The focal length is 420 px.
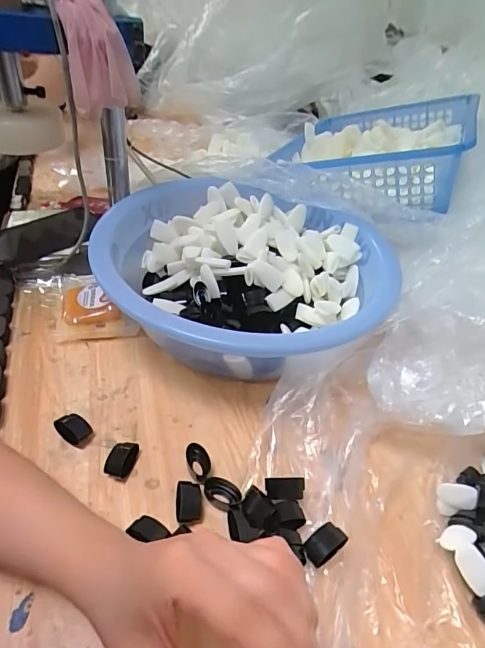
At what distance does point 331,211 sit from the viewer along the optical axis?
1.916 feet

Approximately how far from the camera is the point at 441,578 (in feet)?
1.071

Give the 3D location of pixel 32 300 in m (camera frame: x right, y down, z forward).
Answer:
(-0.272, -0.031, 0.543)

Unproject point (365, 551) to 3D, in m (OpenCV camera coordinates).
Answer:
(0.097, 0.179, 0.330)

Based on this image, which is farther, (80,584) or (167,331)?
(167,331)

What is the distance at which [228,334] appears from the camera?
363 mm

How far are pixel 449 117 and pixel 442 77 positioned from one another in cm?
13.7

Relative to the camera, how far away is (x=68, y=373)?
458 millimetres

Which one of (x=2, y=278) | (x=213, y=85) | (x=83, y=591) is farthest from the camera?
(x=213, y=85)

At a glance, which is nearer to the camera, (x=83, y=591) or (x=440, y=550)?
(x=83, y=591)

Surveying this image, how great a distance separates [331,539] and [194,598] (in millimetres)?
166

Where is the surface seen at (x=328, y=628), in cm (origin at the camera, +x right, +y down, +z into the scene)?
(6.0, 21.3, 29.5)

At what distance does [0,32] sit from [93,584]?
488 mm

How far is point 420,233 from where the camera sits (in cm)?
55.8

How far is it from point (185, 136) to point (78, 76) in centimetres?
56.1

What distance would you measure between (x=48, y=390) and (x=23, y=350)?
7.5cm

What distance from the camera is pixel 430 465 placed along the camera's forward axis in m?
0.406

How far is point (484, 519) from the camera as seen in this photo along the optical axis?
35.5cm

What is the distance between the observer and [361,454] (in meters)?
0.394

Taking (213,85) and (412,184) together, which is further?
(213,85)

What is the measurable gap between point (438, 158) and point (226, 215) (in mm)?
281

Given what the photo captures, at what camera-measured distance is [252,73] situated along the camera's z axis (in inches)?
42.00

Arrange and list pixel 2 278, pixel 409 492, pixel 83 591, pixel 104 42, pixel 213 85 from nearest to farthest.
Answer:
pixel 83 591
pixel 409 492
pixel 104 42
pixel 2 278
pixel 213 85
